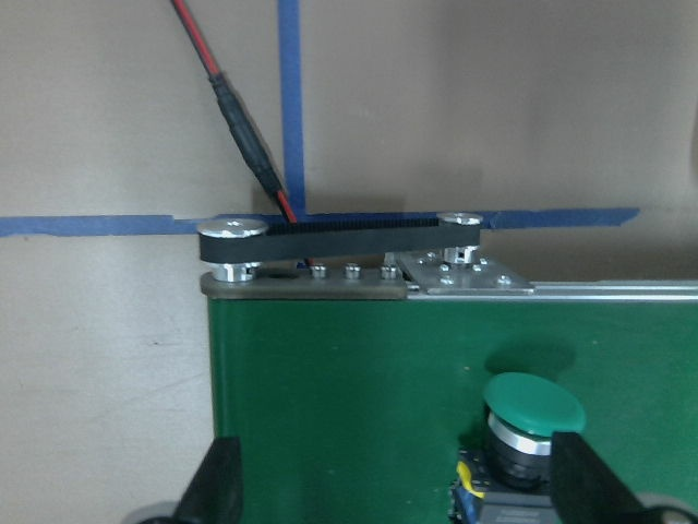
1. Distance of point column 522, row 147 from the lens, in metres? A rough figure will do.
The camera is 0.27 metres from point column 522, row 147.
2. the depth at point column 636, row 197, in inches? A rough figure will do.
I'd estimate 11 inches.
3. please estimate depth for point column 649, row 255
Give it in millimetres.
About 294 millimetres.
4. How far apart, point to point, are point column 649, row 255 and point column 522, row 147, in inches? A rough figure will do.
Roughly 4 inches.
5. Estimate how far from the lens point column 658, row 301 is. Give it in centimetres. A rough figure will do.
22 centimetres, roughly.
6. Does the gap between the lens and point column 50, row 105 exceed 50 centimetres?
No.
